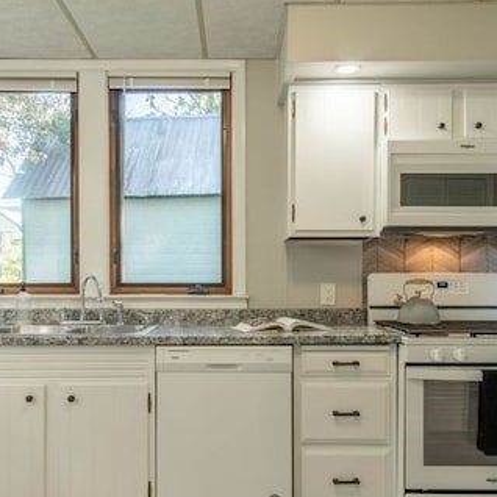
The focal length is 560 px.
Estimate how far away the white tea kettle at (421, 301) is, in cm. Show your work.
Opposite edges: (418, 277), (419, 325)
Real span ≈ 23.1 cm
Apparent span = sqrt((419 - 418)^2 + (325 - 277)^2) = 48 px
Depth = focal length * real span / apparent span = 560 * 23.1 / 48 = 269.5 cm
